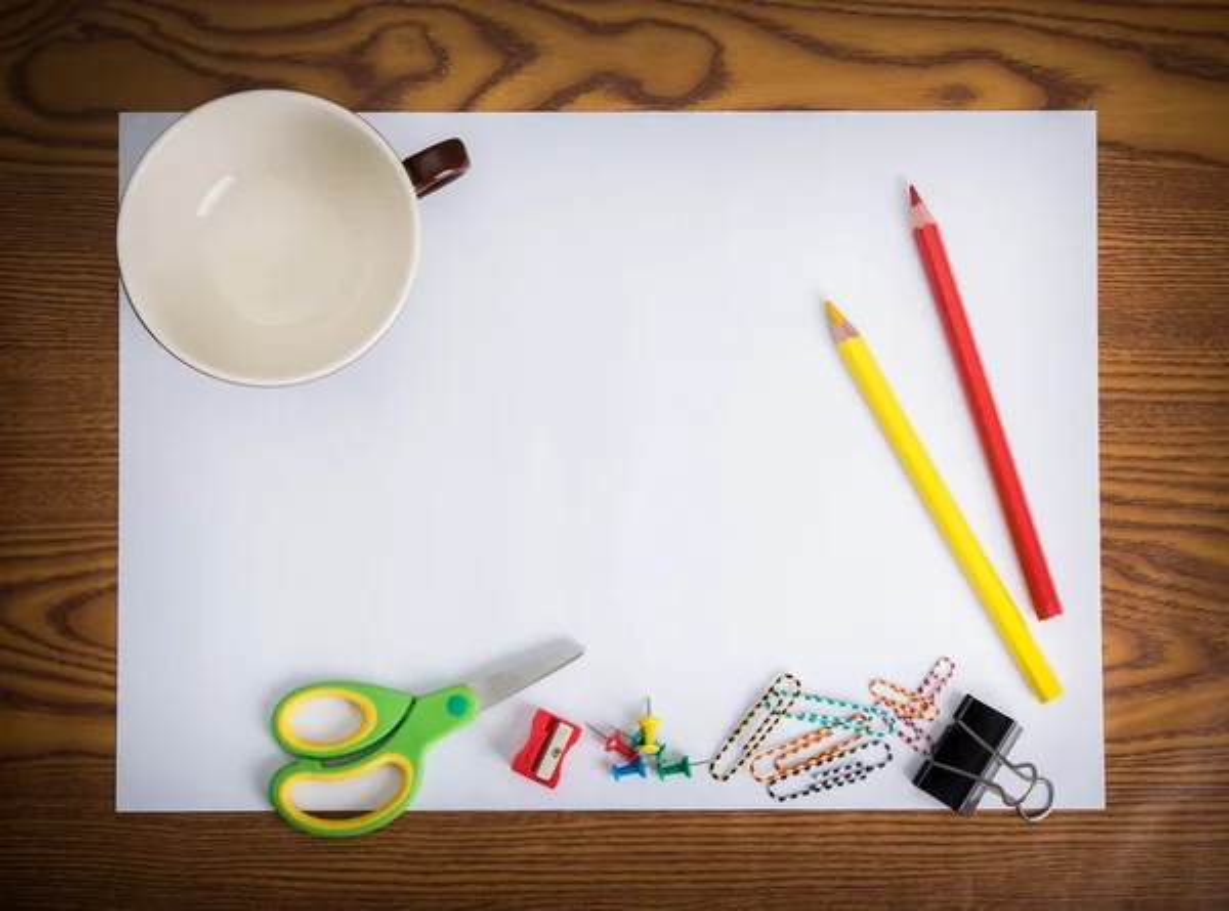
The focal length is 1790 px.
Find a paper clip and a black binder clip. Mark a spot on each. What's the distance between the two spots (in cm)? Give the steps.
Paper clip: pixel (840, 770), depth ≈ 57.8 cm
Black binder clip: pixel (980, 764), depth ≈ 57.2 cm
Gap in the image plane ≈ 4.4 cm
Depth gap = 57.8 - 57.2 = 0.6 cm
Total distance = sqrt(gap in the image plane^2 + depth gap^2) = sqrt(4.4^2 + 0.6^2) = 4.4 cm
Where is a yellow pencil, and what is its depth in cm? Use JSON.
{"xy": [945, 506], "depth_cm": 57.2}
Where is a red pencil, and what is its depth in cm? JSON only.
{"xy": [984, 412], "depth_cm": 57.3}
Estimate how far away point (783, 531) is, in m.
0.578
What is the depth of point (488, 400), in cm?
57.6
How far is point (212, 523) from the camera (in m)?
0.576
